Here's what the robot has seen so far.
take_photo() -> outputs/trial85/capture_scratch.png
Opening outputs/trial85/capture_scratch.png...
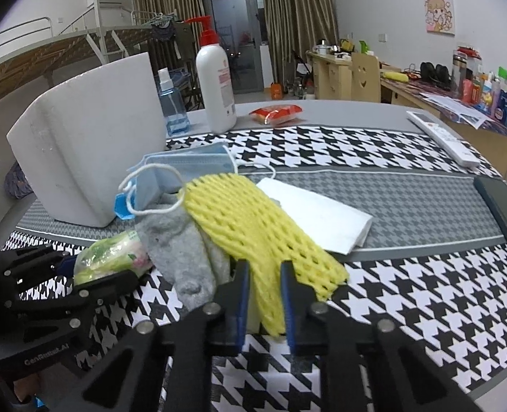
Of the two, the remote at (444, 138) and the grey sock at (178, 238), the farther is the remote.
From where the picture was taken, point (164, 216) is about 5.6 inches away.
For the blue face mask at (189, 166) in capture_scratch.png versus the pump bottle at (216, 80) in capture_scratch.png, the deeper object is the pump bottle.
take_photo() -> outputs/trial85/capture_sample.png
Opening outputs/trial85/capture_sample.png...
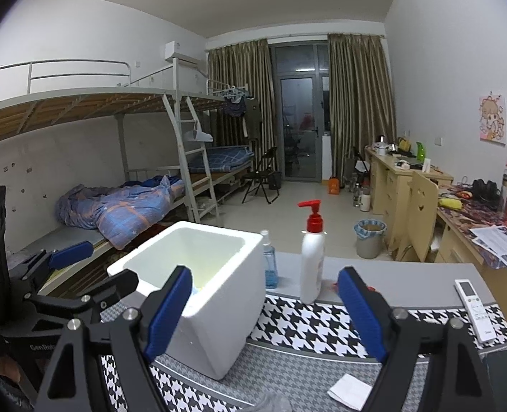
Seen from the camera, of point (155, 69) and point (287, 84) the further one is point (287, 84).
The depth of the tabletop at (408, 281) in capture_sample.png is 14.8 inches.
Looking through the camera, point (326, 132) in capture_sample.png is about 136.7 inches away.
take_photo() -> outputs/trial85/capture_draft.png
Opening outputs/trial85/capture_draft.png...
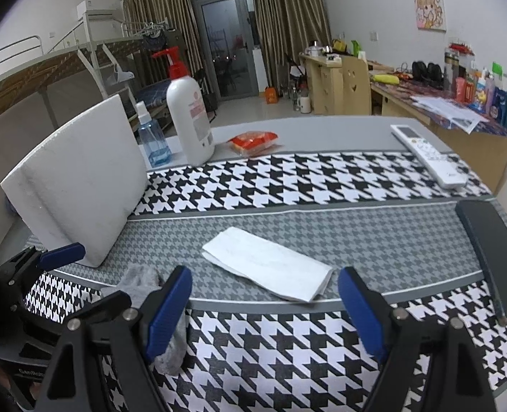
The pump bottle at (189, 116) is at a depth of 11.6 inches.
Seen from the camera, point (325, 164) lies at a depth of 11.4 inches.
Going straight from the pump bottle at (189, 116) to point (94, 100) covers 124.5 inches.
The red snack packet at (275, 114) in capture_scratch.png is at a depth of 12.3 inches.
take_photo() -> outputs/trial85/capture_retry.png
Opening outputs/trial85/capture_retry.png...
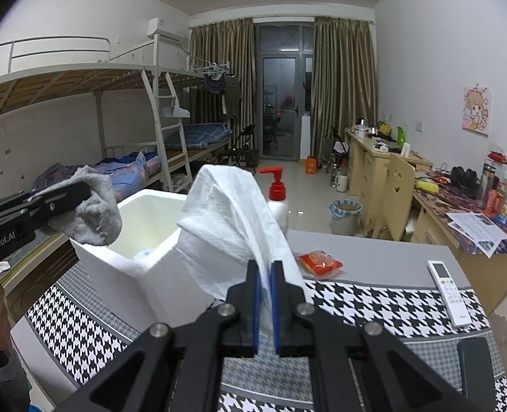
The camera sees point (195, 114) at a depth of 147.9 inches.
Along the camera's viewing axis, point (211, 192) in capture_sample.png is 89.1 inches out.
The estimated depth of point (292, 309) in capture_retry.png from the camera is 3.1 inches.
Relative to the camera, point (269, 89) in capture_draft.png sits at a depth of 113.5 inches.
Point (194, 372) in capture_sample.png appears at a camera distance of 9.9 inches.
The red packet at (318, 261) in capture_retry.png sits 15.2 inches from the camera.
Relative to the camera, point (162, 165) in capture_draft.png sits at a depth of 14.9 inches.
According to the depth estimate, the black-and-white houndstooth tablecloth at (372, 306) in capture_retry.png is 11.9 inches from the camera.
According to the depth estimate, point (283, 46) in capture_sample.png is 122.7 inches from the camera.
